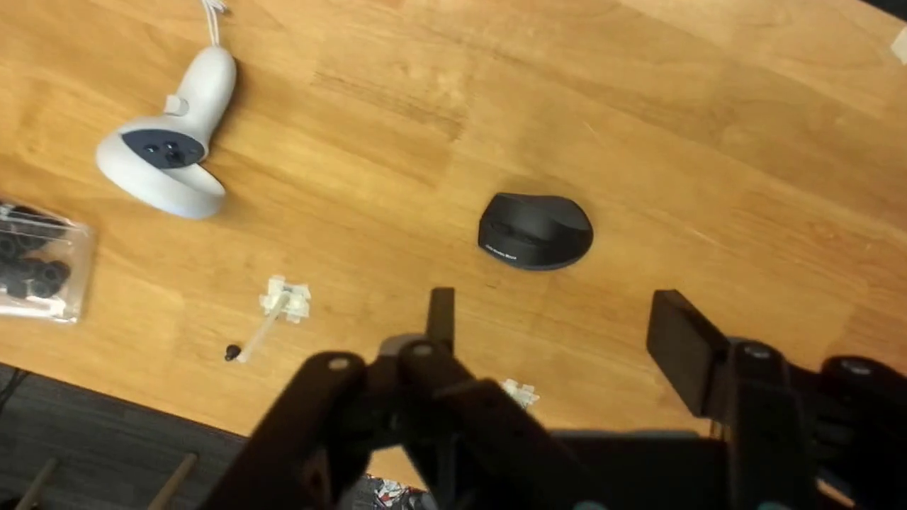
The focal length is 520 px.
### To centre the white controller in the photo, should the camera be panned right or left?
left

### If the image is revealed gradually from the bottom up, which of the black mouse or the white controller appears first?
the black mouse

### A caption banner slides in from one edge of the photo. From which edge, top or bottom, must it come to cover the black mouse before the white controller?
bottom

